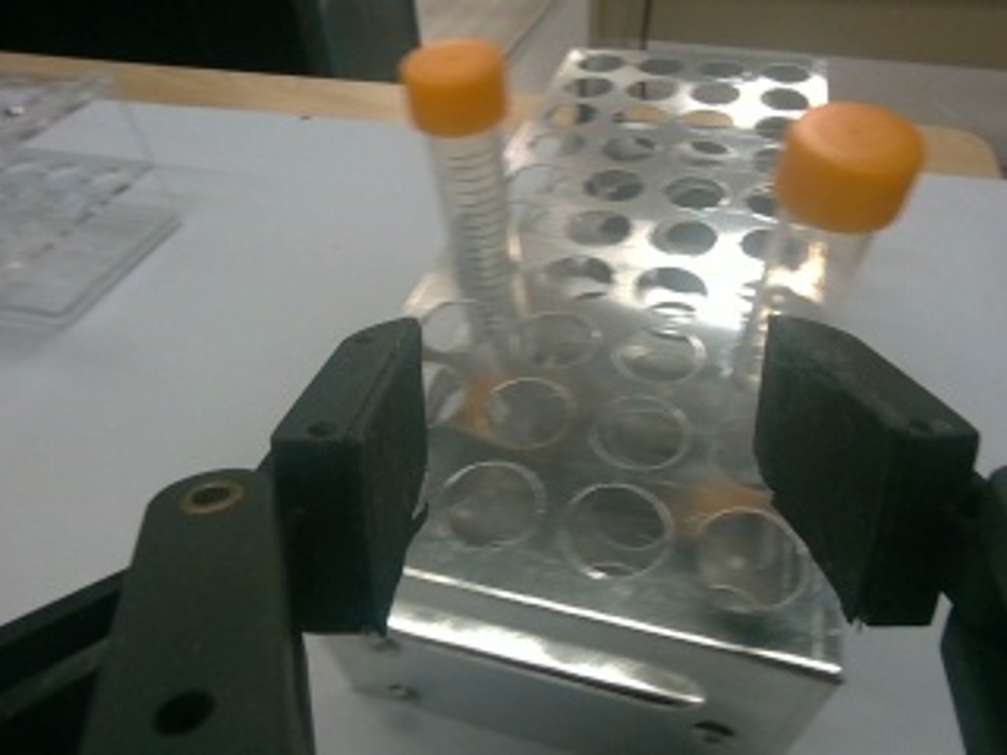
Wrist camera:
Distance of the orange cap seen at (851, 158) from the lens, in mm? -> 101 mm.
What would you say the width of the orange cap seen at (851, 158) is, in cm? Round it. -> 2 cm.
